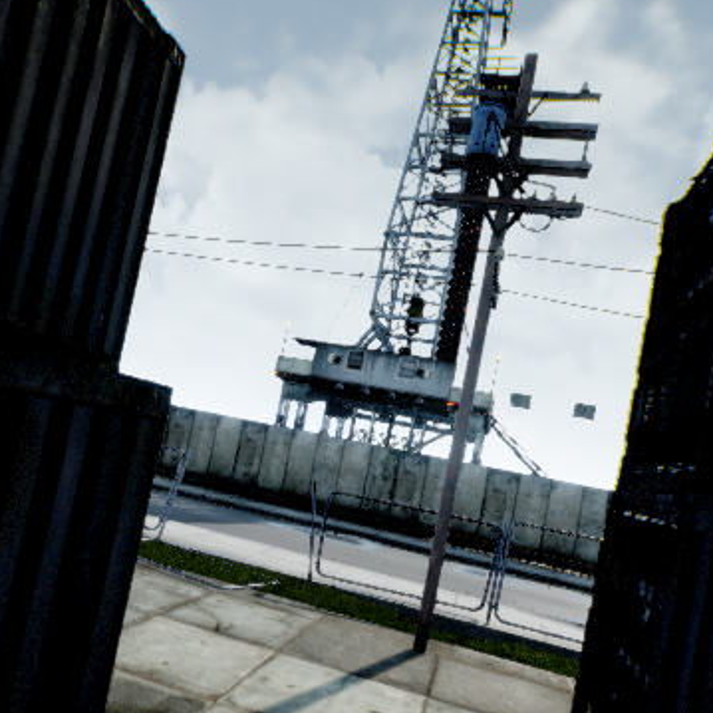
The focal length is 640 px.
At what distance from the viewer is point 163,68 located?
5.52 metres

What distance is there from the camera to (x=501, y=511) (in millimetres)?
25702

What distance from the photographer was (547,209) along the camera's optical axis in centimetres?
1087

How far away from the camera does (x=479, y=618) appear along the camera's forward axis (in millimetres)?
13083

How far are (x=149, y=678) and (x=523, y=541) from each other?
21.1 meters

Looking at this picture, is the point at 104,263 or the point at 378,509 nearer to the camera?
the point at 104,263

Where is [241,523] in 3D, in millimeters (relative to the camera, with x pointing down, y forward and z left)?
(5702, 20970, 3924)

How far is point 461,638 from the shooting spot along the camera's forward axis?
1155 centimetres

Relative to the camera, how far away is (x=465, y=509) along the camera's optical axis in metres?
26.0

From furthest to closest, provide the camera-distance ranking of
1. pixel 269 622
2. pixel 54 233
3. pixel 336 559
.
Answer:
pixel 336 559, pixel 269 622, pixel 54 233

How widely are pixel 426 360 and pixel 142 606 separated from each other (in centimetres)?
2334

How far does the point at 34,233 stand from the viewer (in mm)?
4342

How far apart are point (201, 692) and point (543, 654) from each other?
7.55 metres

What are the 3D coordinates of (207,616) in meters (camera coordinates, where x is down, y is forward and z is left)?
(3.95, 9.18, 2.26)

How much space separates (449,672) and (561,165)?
26.3 feet

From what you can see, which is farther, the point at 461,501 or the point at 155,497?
the point at 461,501

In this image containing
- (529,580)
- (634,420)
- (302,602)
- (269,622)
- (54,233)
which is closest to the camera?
(54,233)

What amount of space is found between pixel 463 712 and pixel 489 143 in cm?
825

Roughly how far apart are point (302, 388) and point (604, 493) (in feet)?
50.9

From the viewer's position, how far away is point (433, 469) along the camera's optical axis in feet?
87.1

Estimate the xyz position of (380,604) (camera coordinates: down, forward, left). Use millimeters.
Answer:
(4851, 12043, -462)

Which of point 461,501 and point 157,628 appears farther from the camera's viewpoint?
point 461,501

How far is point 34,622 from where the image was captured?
267 cm
